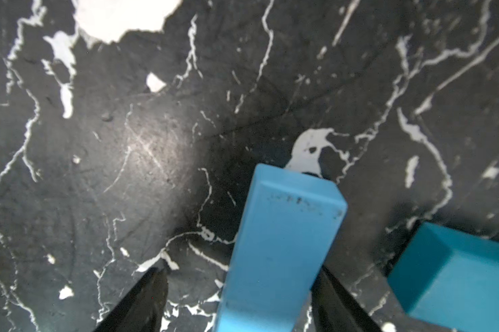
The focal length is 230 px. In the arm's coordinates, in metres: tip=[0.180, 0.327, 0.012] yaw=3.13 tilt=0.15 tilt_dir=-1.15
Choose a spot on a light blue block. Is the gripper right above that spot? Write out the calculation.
Light blue block: at (283, 240)
Going straight down, the gripper lands at: (241, 277)
Offset right in the image: about 0.014 m
Offset up in the image: about 0.030 m
Image right, in the arm's axes = (cos(yaw), sin(yaw)) = (cos(3.13), sin(3.13)) = (-1.000, 0.012)
Image up, in the arm's axes = (-sin(yaw), cos(yaw)) = (-0.012, -1.000)
Move = offset right * image right + offset up * image up = 0.014 * (-1.000, 0.012) + 0.030 * (-0.012, -1.000) = (-0.014, -0.030) m
New position = tip + move = (0.180, 0.327) + (-0.014, -0.030) = (0.166, 0.297) m
Length of the move = sqrt((-0.014)^2 + (-0.030)^2) = 0.033 m
Lined up (within 0.02 m)? 0.033 >= 0.02, so no
